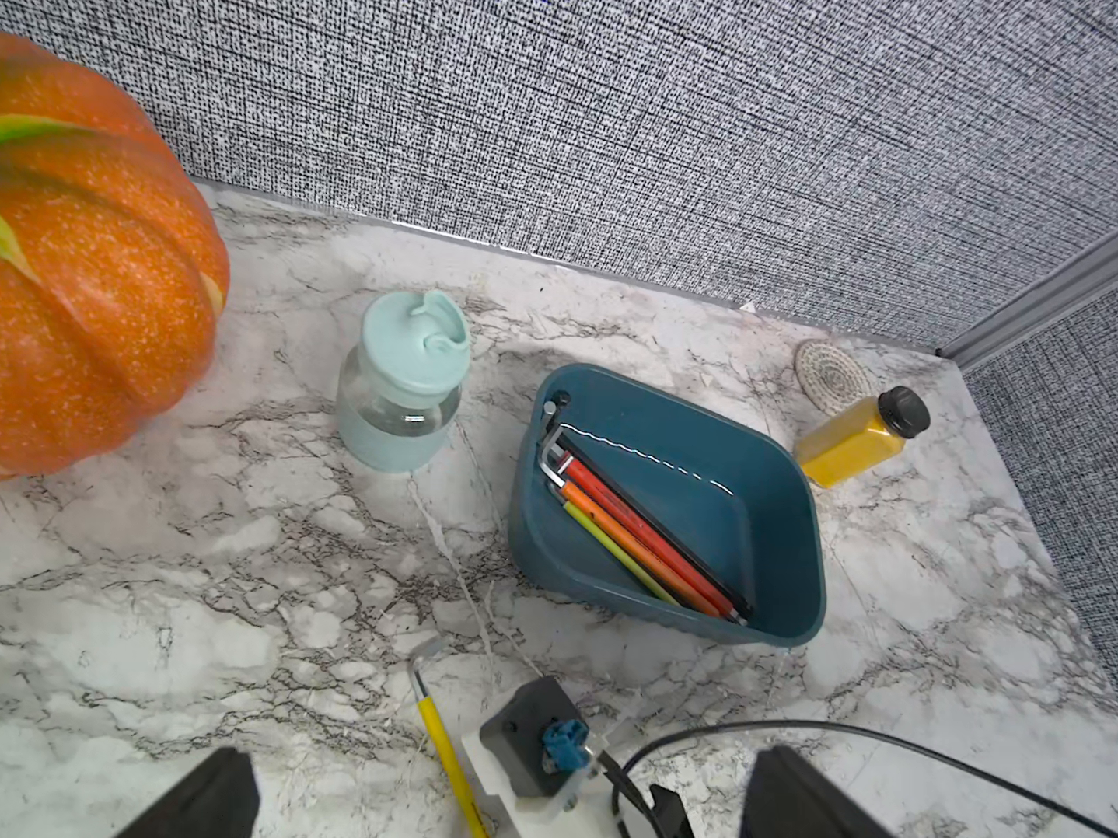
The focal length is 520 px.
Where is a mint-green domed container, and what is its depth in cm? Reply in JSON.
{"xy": [407, 364], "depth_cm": 29.2}
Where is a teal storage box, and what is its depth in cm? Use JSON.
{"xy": [707, 474], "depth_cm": 46.6}
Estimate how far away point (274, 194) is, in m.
0.46
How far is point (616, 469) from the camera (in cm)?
43.9
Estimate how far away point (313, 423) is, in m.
0.37
